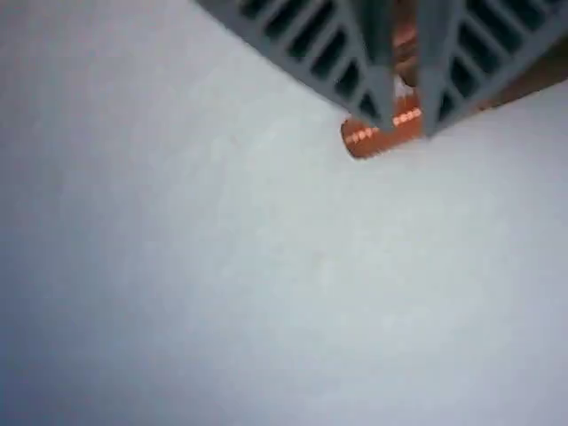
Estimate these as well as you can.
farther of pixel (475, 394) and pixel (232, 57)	Pixel (232, 57).
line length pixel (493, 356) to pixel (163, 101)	206mm.
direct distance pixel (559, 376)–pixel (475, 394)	33mm.
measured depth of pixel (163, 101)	231mm.
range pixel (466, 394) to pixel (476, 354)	16mm.
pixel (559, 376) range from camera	151mm.
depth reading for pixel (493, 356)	157mm.
